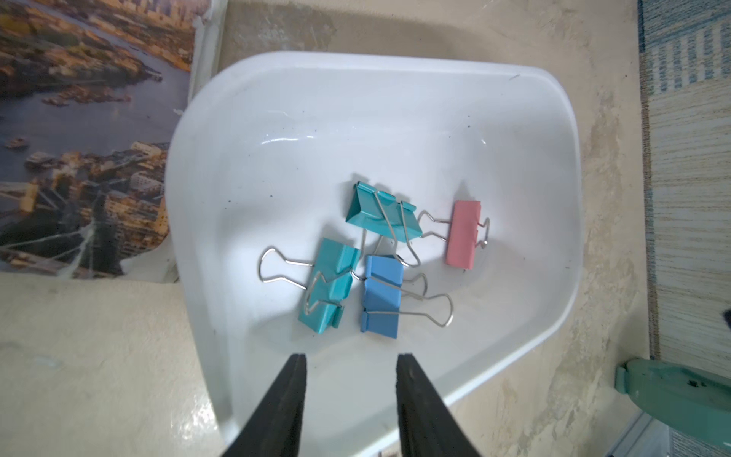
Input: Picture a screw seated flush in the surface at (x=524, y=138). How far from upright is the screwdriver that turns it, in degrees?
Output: 86
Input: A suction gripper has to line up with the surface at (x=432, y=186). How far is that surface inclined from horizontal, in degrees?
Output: 1
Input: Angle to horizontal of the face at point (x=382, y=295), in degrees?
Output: 30
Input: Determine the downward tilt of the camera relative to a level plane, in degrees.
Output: 61
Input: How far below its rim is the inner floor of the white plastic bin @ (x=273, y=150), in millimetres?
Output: 62
